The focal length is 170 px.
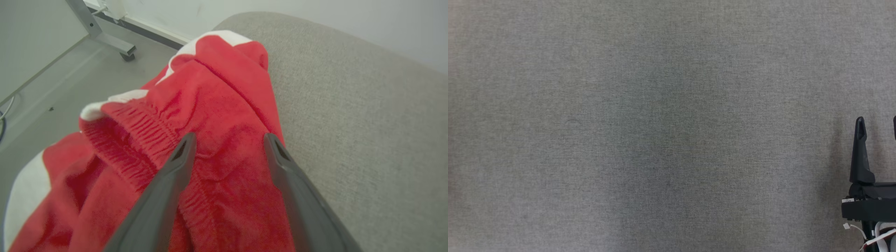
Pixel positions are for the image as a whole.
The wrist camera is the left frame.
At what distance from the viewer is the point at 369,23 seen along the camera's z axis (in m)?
0.304

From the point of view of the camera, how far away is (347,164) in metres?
0.116

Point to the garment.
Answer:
[217, 105]

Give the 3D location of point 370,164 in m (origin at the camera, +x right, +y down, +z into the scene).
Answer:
(0.102, 0.023, 0.116)

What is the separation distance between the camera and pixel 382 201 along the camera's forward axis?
104mm

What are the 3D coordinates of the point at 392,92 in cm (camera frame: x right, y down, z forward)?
(15.6, -3.7, 15.1)

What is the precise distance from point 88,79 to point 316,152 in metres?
0.716

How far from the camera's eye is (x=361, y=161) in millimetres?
117

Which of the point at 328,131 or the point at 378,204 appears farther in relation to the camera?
the point at 328,131

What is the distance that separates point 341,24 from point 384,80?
246mm

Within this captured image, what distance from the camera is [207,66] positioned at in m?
0.147

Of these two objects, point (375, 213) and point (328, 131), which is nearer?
point (375, 213)

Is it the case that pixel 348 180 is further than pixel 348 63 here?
No

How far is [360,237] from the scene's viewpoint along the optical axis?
0.312 ft

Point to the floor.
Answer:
(69, 80)

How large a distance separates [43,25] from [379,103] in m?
0.805

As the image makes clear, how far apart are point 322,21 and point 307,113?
321mm

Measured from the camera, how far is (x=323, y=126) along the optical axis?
0.427 feet

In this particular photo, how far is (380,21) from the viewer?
295 mm
